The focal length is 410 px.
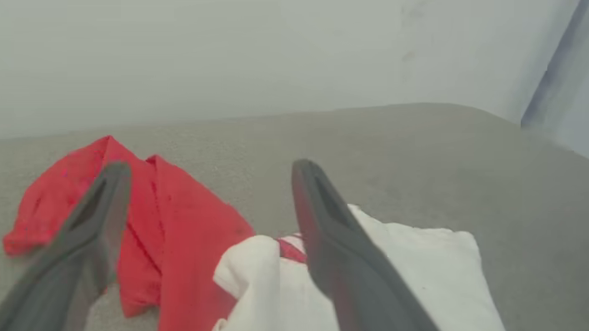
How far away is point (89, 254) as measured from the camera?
7.4 centimetres

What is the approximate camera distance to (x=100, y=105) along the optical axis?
0.577 meters

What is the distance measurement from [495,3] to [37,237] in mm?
990

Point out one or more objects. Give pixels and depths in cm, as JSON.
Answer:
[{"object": "garment", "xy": [184, 249], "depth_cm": 21.9}]

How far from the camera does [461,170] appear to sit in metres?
0.462

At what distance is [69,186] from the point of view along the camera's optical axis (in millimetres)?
251

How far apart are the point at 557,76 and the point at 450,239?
1.023 meters

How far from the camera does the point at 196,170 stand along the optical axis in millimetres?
354

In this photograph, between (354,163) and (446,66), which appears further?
(446,66)

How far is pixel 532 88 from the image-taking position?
116.8 centimetres

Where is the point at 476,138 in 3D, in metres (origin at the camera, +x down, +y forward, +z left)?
(-0.035, 0.552, -0.225)

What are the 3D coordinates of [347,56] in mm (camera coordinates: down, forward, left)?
(-205, 784, -98)

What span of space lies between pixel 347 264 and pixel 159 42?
58.1 cm

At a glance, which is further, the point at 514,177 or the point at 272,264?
the point at 514,177

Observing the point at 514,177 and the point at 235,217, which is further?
the point at 514,177

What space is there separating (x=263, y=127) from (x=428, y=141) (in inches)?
7.85

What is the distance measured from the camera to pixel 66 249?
0.072 metres

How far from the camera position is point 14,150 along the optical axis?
33.7 cm
